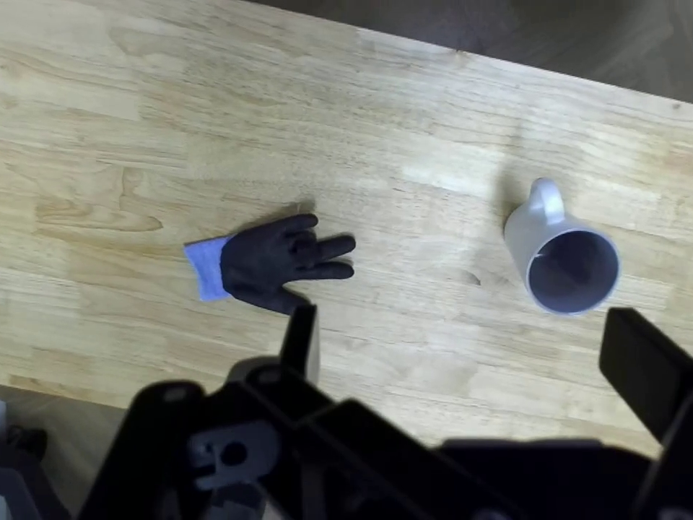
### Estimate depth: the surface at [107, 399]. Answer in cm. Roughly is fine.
Estimated at 71 cm.

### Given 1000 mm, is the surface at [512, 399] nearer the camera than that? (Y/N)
Y

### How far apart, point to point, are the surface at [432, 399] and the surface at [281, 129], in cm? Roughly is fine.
Straight line: 38 cm.

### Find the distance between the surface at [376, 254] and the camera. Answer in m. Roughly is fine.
About 0.61 m from the camera.

